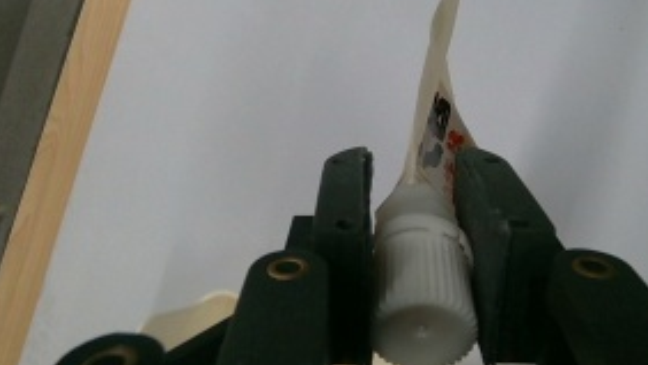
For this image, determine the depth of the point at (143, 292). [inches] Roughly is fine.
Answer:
16 inches
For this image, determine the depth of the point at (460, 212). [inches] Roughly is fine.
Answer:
4 inches
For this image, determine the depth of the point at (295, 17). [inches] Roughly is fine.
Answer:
15 inches
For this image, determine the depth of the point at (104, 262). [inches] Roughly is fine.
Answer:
17 inches
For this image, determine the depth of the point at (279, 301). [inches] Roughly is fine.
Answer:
3 inches
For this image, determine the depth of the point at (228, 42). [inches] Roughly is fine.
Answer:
16 inches
